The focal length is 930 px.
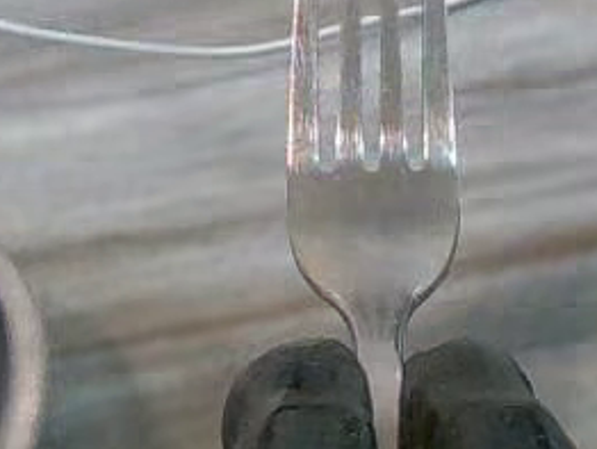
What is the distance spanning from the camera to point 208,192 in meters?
0.219

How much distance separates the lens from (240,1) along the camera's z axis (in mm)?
318

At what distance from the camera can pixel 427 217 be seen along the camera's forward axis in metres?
0.126

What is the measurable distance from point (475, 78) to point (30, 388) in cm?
15.8

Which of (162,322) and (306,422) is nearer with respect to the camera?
(306,422)

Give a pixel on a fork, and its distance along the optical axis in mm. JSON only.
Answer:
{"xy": [370, 140], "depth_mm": 133}

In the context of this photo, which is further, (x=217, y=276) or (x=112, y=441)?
(x=217, y=276)

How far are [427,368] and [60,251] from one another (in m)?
0.133

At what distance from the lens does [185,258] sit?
198mm

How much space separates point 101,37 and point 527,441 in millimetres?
266

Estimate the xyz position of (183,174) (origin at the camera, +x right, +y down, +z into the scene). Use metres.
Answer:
(-0.028, -0.012, 0.228)

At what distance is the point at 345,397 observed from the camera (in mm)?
84

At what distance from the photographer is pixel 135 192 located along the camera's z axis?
224mm

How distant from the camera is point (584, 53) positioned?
25.1cm

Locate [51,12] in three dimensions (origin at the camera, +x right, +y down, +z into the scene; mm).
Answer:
(-88, -74, 337)

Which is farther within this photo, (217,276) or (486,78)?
(486,78)

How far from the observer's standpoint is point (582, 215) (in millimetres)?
191

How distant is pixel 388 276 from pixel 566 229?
0.080 m
